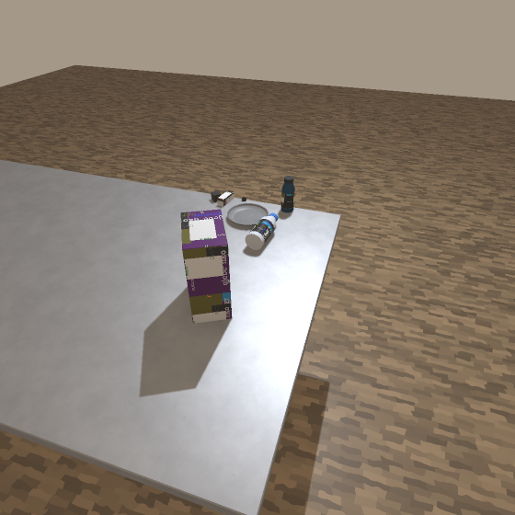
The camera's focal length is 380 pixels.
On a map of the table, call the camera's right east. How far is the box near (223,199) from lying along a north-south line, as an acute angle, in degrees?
29
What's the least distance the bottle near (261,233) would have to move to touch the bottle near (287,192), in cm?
8.5
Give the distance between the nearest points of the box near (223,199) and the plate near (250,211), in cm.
4.2
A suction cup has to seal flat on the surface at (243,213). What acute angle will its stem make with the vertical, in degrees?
2
